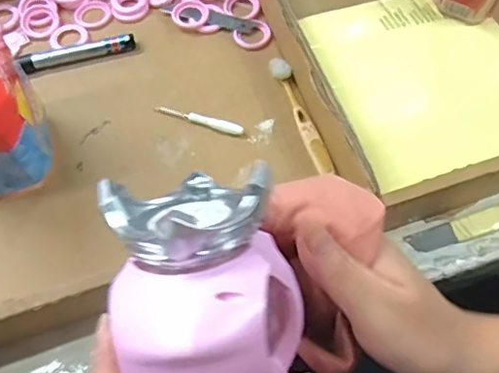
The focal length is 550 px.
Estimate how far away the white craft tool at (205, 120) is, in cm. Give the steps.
Opposite edges: (155, 108), (245, 134)
Physical span across the view ~ 8.5 cm
Span in pixels = sqrt((245 - 155)**2 + (134 - 108)**2) = 94 px
Distance = focal length * physical span / span in pixels = 550 * 8.5 / 94 = 49.7 cm
